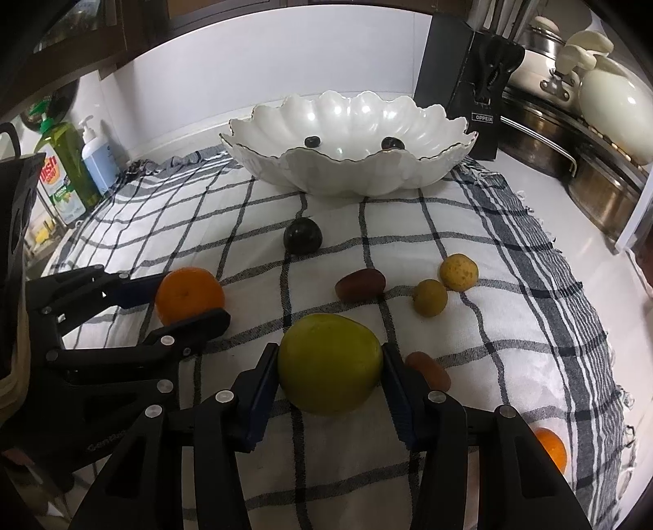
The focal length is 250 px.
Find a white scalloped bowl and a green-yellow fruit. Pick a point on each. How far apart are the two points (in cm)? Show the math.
White scalloped bowl: at (350, 162), depth ≈ 15.9 cm
Green-yellow fruit: at (329, 357), depth ≈ 9.4 cm
Gap in the image plane ≈ 11.2 cm
Depth gap = 15.9 − 9.4 = 6.5 cm
Total distance = √(gap in the image plane² + depth gap²) = √(11.2² + 6.5²) = 12.9 cm
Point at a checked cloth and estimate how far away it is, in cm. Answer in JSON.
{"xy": [522, 339], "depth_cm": 12.8}
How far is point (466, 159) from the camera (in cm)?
27.3
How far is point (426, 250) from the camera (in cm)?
18.3
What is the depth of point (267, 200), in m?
0.24
